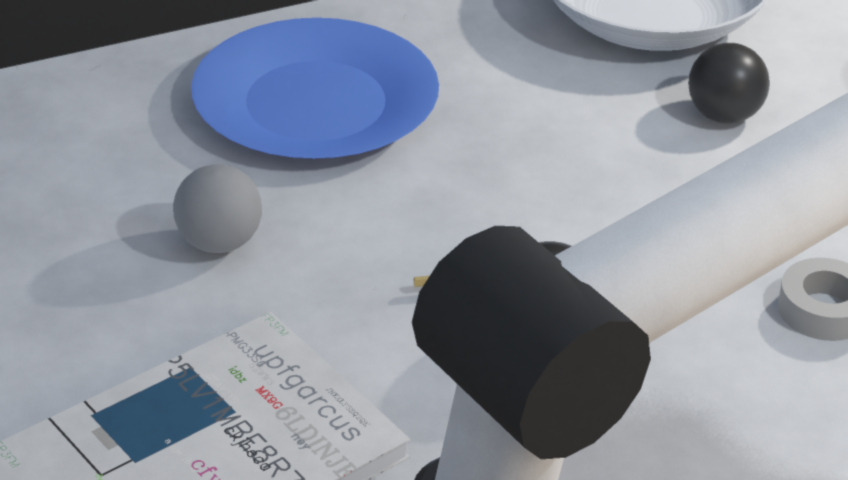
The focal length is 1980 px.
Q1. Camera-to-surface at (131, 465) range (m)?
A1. 1.11

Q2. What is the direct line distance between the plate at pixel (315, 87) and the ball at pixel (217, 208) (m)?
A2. 0.21

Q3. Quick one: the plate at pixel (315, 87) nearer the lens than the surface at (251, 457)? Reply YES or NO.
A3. NO

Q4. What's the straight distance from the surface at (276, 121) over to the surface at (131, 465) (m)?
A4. 0.35

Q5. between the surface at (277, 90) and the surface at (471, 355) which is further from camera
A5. surface at (277, 90)

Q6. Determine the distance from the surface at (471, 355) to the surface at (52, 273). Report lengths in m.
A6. 0.65

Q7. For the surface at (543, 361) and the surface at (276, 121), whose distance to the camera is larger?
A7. surface at (276, 121)

